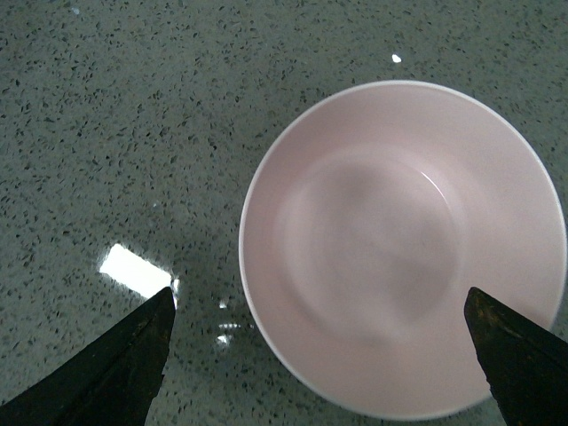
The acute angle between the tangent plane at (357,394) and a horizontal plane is 68 degrees.
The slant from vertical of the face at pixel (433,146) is 20 degrees.
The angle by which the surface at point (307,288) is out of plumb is 90 degrees.
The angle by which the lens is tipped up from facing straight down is 7 degrees.
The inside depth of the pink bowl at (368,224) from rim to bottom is 4.4 cm.
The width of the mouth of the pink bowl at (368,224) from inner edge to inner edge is 11.3 cm.
